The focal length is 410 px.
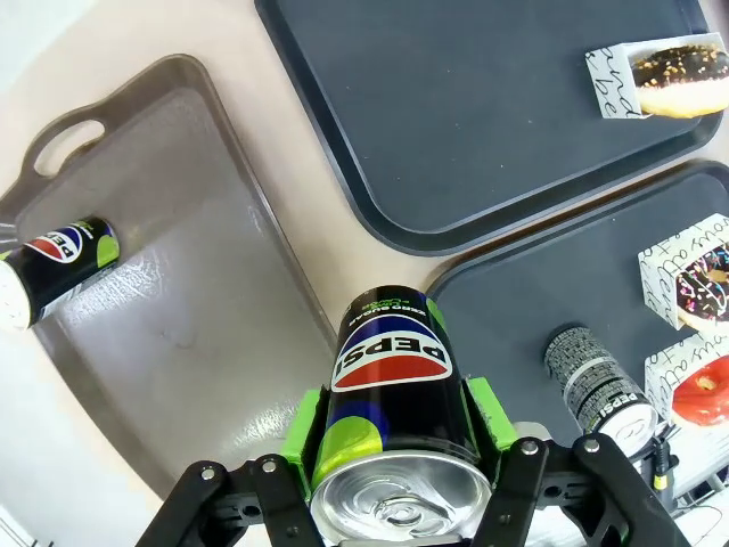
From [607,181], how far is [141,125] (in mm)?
353

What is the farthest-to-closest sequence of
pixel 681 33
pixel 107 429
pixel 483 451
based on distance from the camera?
pixel 107 429 > pixel 681 33 > pixel 483 451

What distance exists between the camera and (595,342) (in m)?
0.290

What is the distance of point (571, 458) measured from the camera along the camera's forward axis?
0.091 metres

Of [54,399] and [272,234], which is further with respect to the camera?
[54,399]

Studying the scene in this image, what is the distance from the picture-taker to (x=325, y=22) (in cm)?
23.2

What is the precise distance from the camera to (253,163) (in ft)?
0.896

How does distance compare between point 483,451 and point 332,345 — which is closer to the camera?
point 483,451

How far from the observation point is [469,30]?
233mm

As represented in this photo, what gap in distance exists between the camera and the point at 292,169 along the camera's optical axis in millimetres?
275

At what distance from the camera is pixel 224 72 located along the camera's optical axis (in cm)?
24.6

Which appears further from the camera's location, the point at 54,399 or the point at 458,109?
the point at 54,399

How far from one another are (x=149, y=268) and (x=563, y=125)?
33.8 centimetres

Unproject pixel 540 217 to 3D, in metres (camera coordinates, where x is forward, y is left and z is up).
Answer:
(0.282, -0.124, 0.057)

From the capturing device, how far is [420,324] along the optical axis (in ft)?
0.502

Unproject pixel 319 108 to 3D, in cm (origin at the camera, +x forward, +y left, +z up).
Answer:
(25.5, 3.5, 12.4)

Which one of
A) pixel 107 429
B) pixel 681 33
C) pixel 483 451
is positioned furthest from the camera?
pixel 107 429

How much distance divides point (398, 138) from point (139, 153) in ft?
0.637

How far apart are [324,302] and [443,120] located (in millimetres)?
161

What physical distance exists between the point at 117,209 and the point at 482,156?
28.3 centimetres

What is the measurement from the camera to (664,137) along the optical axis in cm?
25.6

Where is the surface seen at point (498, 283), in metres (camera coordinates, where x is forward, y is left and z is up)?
(0.307, -0.097, 0.008)

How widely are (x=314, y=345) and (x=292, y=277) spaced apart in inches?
2.40
